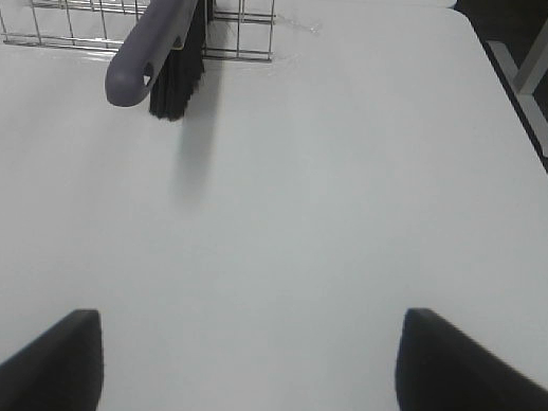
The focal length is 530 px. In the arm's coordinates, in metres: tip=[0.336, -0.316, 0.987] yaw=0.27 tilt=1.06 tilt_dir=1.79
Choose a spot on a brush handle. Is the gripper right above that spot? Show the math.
Brush handle: pixel (160, 32)
Going straight down, the gripper lands: below the picture
Gap right in the picture ~ -0.050 m
Gap up in the picture ~ 0.301 m
Picture right, in the arm's axes = (cos(yaw), sin(yaw)) = (cos(0.27), sin(0.27)) = (0.964, 0.267)
Picture up, in the arm's axes = (-sin(yaw), cos(yaw)) = (-0.267, 0.964)
Move = gap right * picture right + gap up * picture up = -0.050 * (0.964, 0.267) + 0.301 * (-0.267, 0.964) = (-0.129, 0.277) m
Target = tip + move = (0.336, -0.316) + (-0.129, 0.277) = (0.207, -0.039) m
Length of the move = sqrt((-0.129)**2 + 0.277**2) = 0.306 m
Lined up (within 0.02 m)? 0.306 >= 0.02, so no
